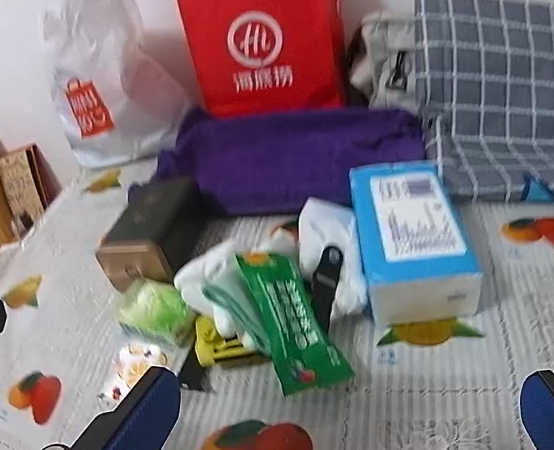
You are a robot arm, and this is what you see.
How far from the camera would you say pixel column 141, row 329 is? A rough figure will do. 0.34 m
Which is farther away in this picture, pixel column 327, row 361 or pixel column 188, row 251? pixel column 188, row 251
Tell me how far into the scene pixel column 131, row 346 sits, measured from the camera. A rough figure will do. 0.35 m
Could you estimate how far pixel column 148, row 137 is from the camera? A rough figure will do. 0.64 m
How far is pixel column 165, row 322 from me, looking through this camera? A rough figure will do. 0.34 m
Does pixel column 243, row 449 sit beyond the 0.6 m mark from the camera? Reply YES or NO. NO
